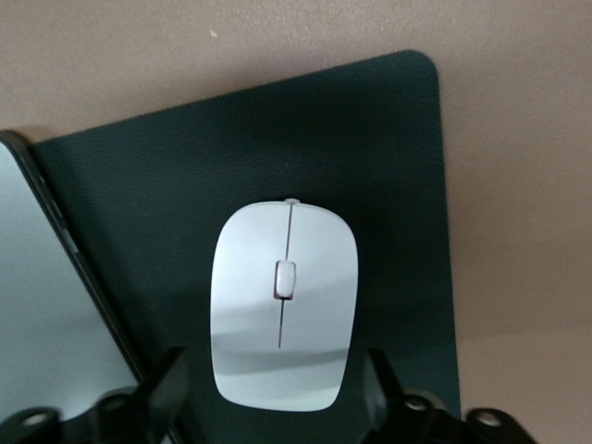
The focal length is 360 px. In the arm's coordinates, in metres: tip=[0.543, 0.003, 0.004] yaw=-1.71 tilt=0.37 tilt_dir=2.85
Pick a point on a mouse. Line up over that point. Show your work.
Mouse: pixel (282, 304)
Going straight down, the gripper lands at: (276, 358)
Gap right in the picture ≈ 0.005 m
Gap up in the picture ≈ 0.031 m
Picture right, in the arm's axes = (cos(yaw), sin(yaw)) = (cos(-1.71), sin(-1.71)) = (-0.139, -0.990)
Picture up, in the arm's axes = (-sin(yaw), cos(yaw)) = (0.990, -0.139)
Move = gap right * picture right + gap up * picture up = 0.005 * (-0.139, -0.990) + 0.031 * (0.990, -0.139) = (0.030, -0.009) m
New position = tip + move = (0.543, 0.003) + (0.030, -0.009) = (0.573, -0.006) m
Distance to move = sqrt(0.030^2 + (-0.009)^2) = 0.031 m
Lined up before the move (within 0.02 m)? 0.031 >= 0.02, so no
